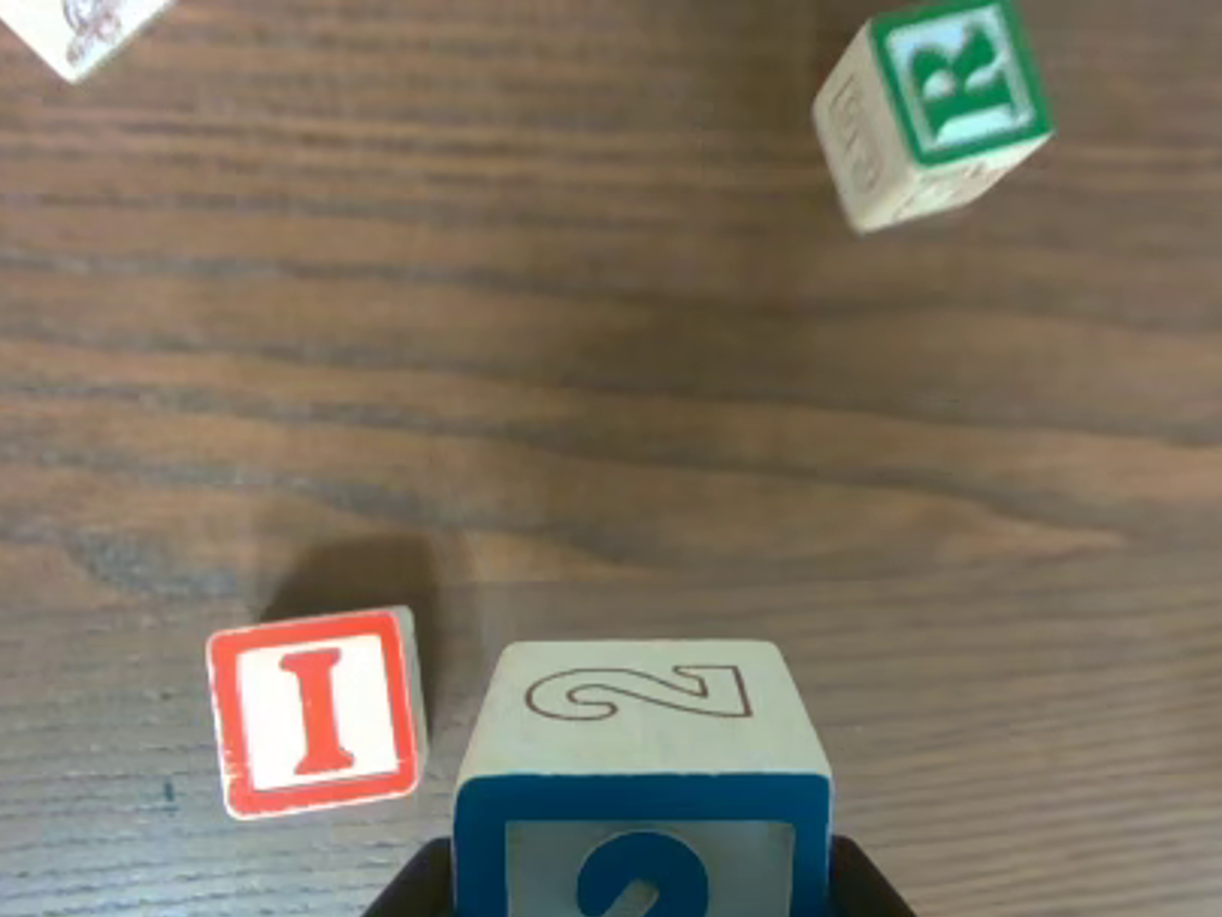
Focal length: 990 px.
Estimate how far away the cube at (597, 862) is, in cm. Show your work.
True size ≈ 2.9 cm
Endpoints: (455, 862), (827, 862)
Size in pixels = 827 − 455 = 372 px
Depth = focal length × true size / size in pixels = 990 × 2.9 / 372 = 7.7 cm
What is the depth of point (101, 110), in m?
0.18
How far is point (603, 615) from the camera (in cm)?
19.3
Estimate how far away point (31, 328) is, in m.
0.18
